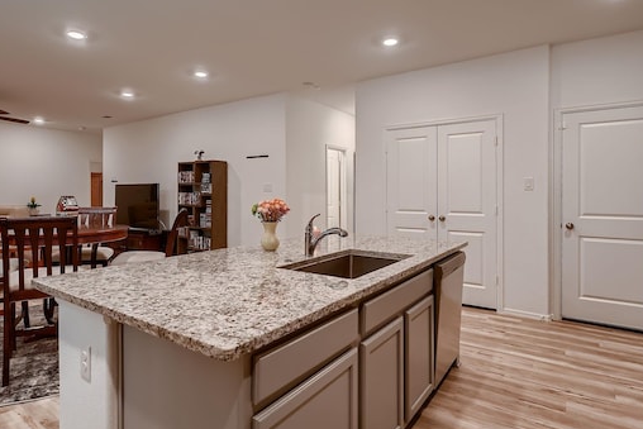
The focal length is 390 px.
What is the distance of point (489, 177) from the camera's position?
403 centimetres

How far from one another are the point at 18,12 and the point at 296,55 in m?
2.33

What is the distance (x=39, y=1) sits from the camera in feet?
8.92

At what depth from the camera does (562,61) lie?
12.1 ft

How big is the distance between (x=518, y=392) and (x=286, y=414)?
6.33 feet

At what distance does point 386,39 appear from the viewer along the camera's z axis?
353cm

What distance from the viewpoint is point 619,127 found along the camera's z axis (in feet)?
11.4

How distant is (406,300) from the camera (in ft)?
6.14

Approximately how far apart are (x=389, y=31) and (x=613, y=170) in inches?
91.4

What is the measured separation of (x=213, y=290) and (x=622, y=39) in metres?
4.07

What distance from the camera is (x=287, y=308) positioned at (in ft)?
3.96

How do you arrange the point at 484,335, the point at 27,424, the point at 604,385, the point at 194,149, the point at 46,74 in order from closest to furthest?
the point at 27,424 < the point at 604,385 < the point at 484,335 < the point at 46,74 < the point at 194,149

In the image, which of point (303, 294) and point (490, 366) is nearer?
point (303, 294)

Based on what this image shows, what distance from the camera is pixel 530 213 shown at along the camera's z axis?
12.5ft

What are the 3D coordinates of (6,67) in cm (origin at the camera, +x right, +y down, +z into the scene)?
(-347, -162, 415)

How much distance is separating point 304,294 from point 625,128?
356 centimetres

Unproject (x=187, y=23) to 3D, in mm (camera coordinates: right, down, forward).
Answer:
(-1113, -1590, 3157)

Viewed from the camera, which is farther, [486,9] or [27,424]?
[486,9]

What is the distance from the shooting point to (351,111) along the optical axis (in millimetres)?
6746

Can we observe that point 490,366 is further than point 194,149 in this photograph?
No

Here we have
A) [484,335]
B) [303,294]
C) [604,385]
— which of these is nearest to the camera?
[303,294]

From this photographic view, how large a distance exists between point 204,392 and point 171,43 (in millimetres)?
3465

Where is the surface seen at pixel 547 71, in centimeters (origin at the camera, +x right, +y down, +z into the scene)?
(212, -135, 369)
